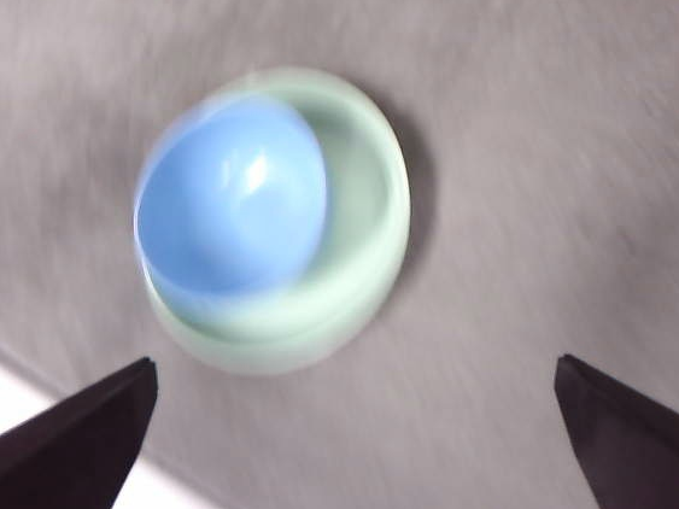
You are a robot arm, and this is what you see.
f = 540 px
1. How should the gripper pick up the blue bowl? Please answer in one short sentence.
It should grasp the bowl gently by its rim and lift it straight up.
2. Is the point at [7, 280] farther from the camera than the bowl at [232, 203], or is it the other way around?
The point at [7, 280].
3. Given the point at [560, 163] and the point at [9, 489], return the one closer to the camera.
the point at [9, 489]
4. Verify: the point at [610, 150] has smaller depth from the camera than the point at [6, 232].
Yes.
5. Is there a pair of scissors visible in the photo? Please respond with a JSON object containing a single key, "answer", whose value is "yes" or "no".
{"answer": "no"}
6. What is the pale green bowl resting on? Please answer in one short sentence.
The pale green bowl is resting on a grey surface.
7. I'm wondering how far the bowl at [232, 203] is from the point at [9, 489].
About 0.312 m.
